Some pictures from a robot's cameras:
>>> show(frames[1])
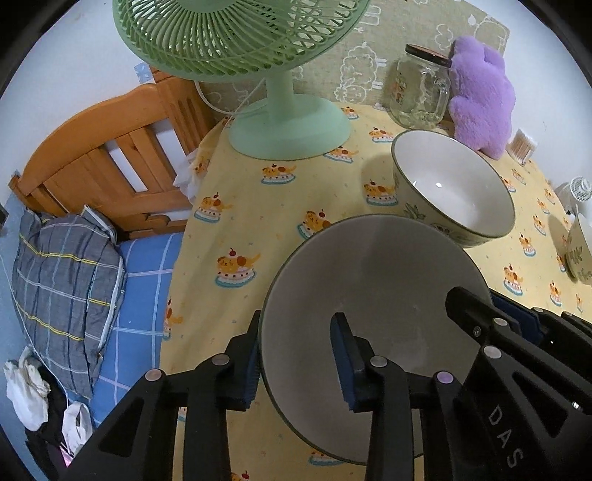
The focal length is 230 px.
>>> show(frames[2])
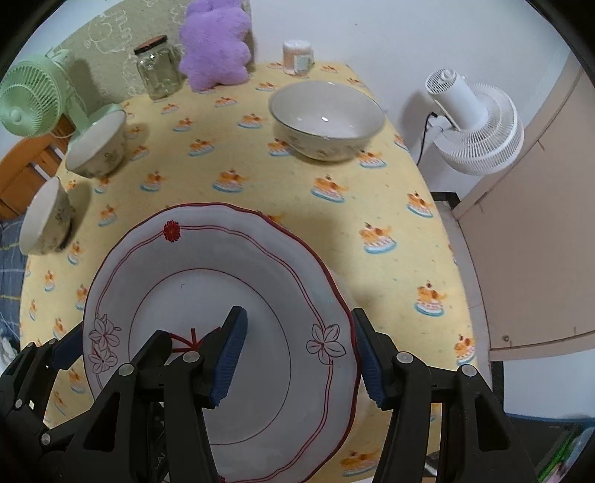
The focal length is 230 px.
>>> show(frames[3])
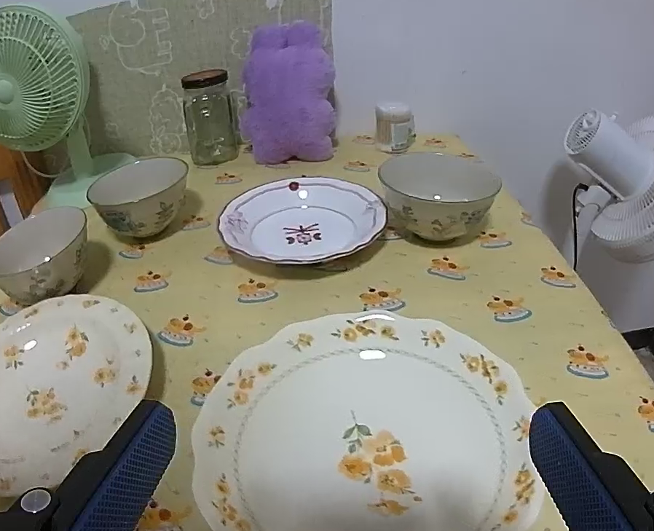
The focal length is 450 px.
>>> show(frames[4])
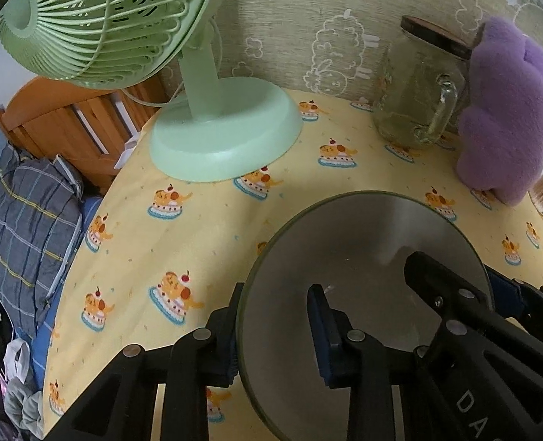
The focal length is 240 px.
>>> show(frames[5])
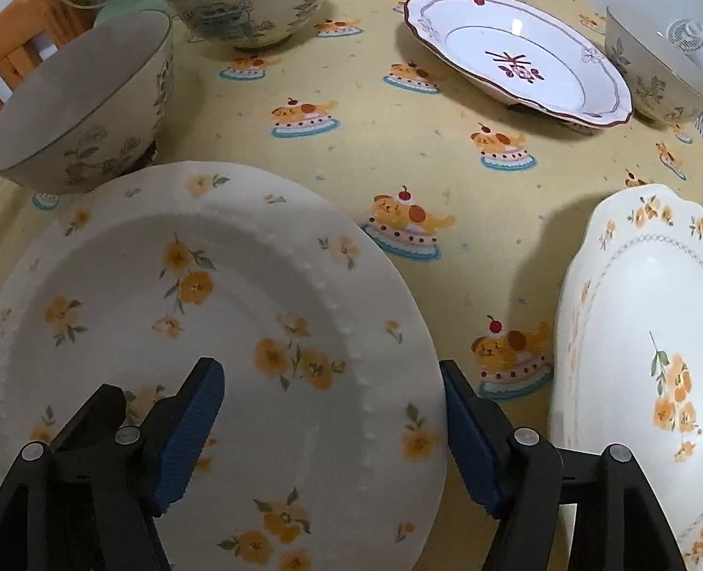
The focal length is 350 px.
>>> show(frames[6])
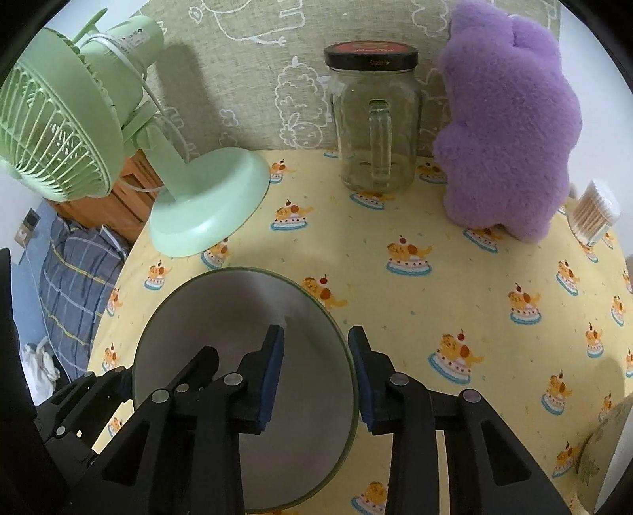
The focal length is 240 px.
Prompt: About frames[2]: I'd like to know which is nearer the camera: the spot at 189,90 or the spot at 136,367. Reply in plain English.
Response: Closer: the spot at 136,367

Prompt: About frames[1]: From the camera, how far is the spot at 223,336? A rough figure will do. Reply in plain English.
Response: It's roughly 0.16 m from the lens.

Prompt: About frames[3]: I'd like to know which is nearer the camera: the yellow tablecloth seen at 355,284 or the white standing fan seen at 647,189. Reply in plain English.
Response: Should be the yellow tablecloth.

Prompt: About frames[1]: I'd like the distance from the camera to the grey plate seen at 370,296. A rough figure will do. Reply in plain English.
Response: It's 0.13 m away.

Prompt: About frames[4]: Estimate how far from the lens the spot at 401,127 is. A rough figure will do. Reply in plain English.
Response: I'd say 0.20 m.

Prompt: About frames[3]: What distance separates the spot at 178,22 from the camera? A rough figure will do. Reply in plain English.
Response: Around 0.62 m.

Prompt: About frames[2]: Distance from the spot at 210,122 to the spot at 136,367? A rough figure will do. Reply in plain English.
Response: Roughly 0.35 m.

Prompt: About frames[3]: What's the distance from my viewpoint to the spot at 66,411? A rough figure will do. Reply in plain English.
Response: The spot at 66,411 sits about 0.30 m away.

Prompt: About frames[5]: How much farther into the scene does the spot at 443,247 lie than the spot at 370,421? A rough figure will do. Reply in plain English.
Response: by 0.05 m

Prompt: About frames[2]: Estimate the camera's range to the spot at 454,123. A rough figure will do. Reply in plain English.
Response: It's roughly 0.39 m from the lens.

